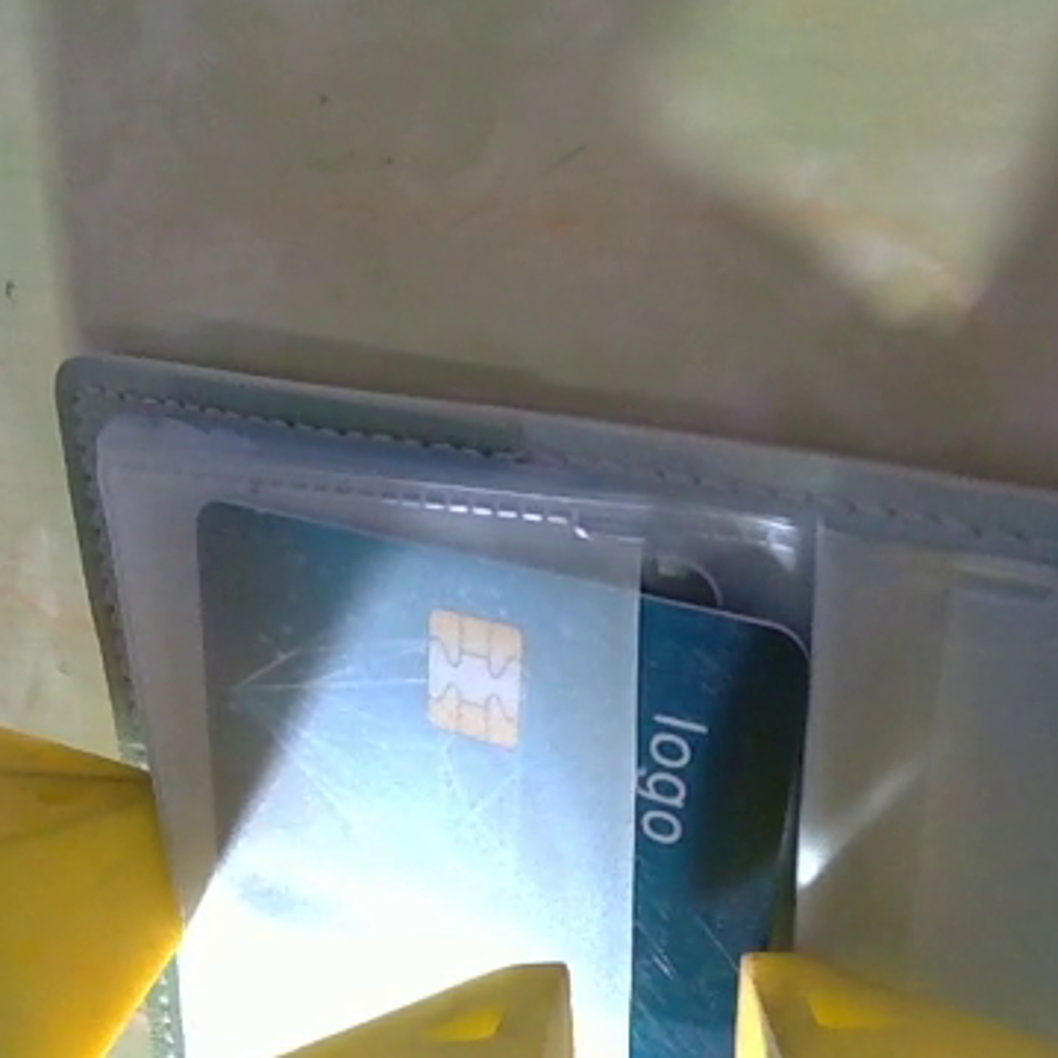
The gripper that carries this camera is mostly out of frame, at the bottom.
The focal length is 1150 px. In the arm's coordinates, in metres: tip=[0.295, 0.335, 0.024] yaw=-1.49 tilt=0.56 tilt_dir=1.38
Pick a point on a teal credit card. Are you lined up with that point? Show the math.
Teal credit card: pixel (718, 742)
Where the gripper would land: (684, 985)
Gap right in the image: about 0.003 m
Gap up in the image: about 0.023 m
Image right, in the arm's axes = (cos(yaw), sin(yaw)) = (cos(-1.49), sin(-1.49)) = (0.081, -0.997)
Image up, in the arm's axes = (-sin(yaw), cos(yaw)) = (0.997, 0.081)
Move = gap right * image right + gap up * image up = 0.003 * (0.081, -0.997) + 0.023 * (0.997, 0.081) = (0.023, -0.001) m
Goal = tip + move = (0.295, 0.335) + (0.023, -0.001) = (0.318, 0.334) m
Length of the move = sqrt(0.023^2 + (-0.001)^2) = 0.023 m
Lined up (within 0.02 m)? 0.023 >= 0.02, so no
